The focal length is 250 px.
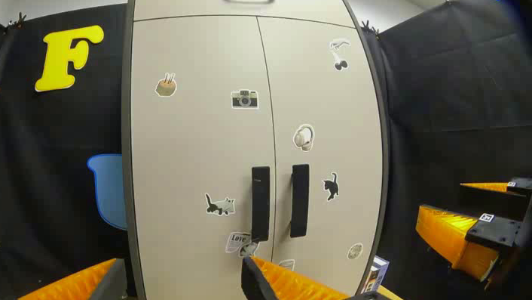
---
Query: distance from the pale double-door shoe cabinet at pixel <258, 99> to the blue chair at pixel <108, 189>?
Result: 59.9 centimetres
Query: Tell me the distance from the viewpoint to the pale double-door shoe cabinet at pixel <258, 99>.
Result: 44.0 centimetres
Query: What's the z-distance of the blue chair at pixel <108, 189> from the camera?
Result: 65.8 centimetres
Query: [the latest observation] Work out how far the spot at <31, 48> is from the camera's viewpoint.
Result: 54.2 centimetres
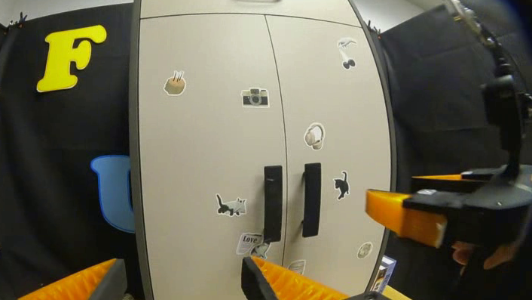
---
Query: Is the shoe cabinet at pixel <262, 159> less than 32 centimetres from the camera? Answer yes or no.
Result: no
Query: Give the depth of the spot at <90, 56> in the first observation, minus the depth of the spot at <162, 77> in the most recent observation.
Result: 27.8 centimetres
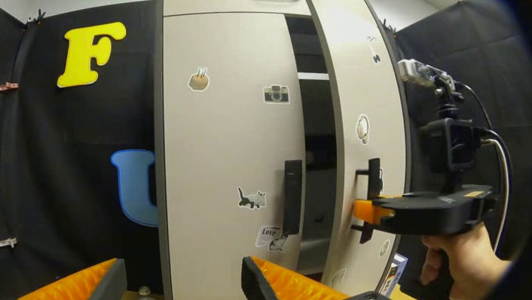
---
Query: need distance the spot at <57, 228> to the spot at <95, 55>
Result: 78.0 centimetres
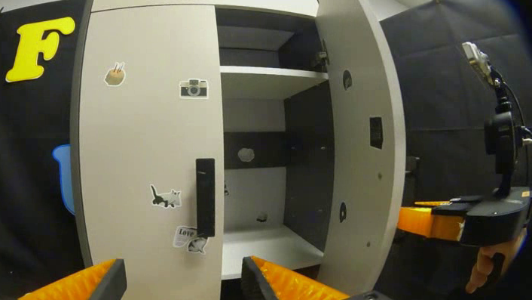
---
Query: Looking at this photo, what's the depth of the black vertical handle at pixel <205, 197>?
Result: 36.3 centimetres
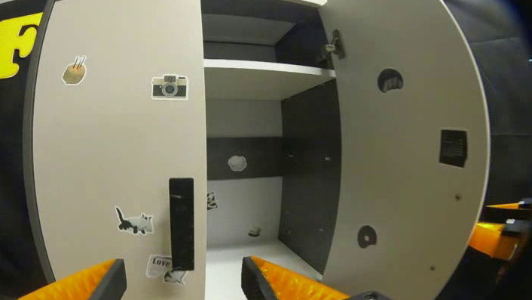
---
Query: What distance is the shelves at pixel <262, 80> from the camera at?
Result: 43.4 centimetres
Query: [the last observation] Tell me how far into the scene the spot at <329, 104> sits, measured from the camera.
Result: 44.1 centimetres
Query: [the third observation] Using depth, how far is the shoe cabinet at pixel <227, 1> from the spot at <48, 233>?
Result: 103.4 centimetres
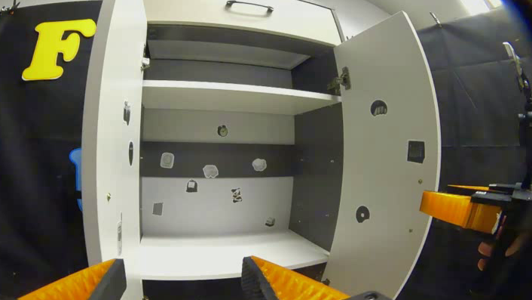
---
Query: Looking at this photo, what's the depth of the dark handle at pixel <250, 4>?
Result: 46.1 centimetres
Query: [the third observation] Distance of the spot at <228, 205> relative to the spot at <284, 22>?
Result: 42.9 centimetres
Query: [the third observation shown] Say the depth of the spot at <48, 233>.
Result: 57.0 centimetres
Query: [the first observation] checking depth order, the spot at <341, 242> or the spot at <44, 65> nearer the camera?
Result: the spot at <341, 242>
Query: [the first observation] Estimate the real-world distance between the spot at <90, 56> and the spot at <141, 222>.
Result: 74.8 centimetres
